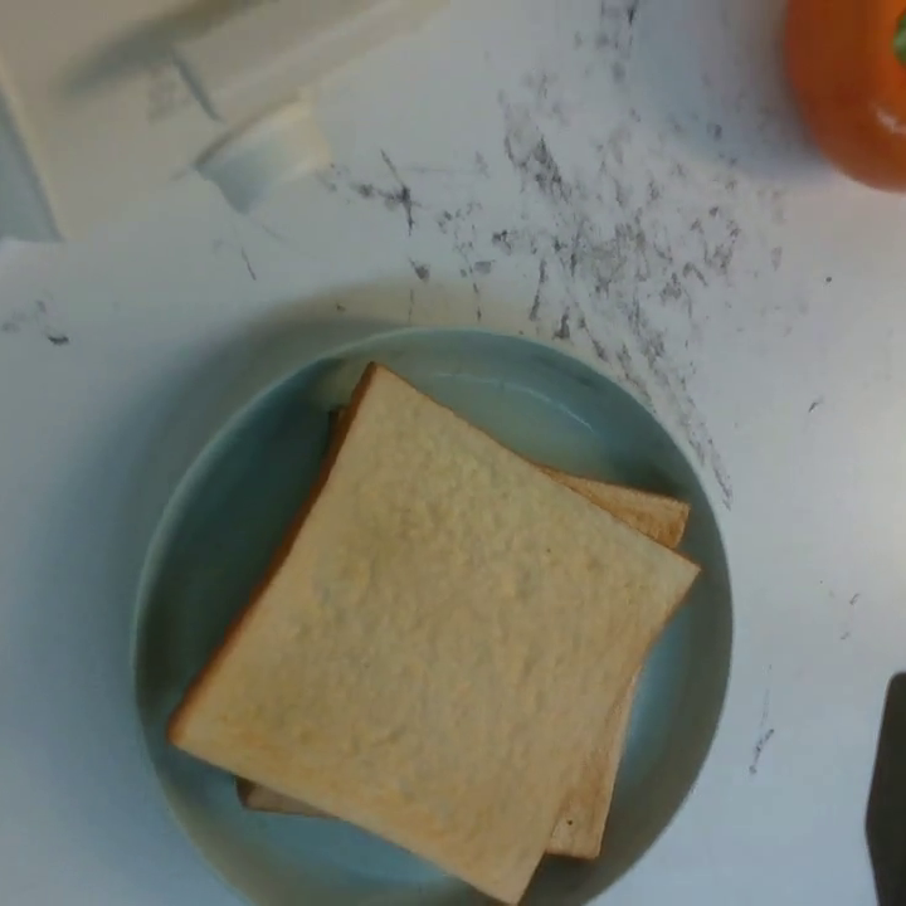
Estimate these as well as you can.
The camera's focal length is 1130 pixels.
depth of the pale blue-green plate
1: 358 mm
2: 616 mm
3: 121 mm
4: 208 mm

1: 358 mm

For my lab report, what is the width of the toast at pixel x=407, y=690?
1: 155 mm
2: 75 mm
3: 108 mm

3: 108 mm

